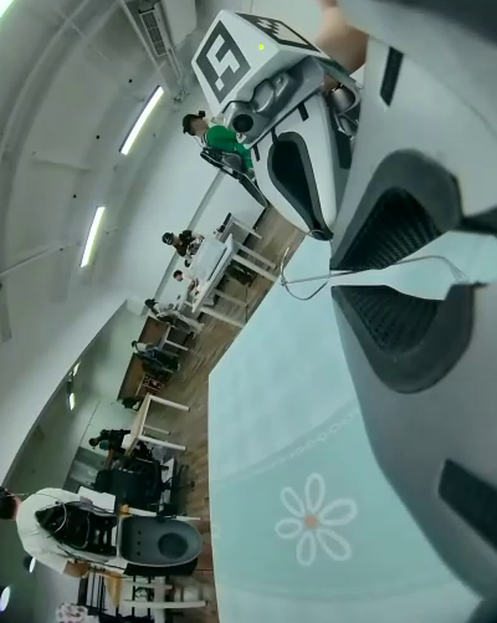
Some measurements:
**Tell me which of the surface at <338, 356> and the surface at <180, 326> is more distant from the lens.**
surface at <180, 326>

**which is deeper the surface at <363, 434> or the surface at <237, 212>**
surface at <237, 212>

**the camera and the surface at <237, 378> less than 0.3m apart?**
no

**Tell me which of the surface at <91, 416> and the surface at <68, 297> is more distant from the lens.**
surface at <91, 416>

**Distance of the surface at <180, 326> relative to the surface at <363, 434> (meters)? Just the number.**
4.37

